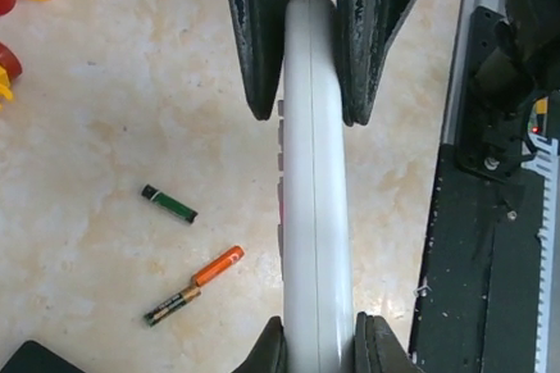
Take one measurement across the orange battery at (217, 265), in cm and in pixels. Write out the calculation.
True size ≈ 4.3 cm
Endpoints: (193, 283), (241, 249)
Size in pixels = √((241 - 193)² + (283 - 249)²) = 59 px
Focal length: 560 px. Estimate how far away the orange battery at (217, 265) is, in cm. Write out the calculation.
Distance = focal length · true size / size in pixels = 560 · 4.3 / 59 = 40.8 cm
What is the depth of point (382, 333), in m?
0.141
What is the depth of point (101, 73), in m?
0.428
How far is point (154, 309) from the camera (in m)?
0.392
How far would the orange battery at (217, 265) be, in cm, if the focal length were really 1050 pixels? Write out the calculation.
Distance = focal length · true size / size in pixels = 1050 · 4.3 / 59 = 76.5 cm
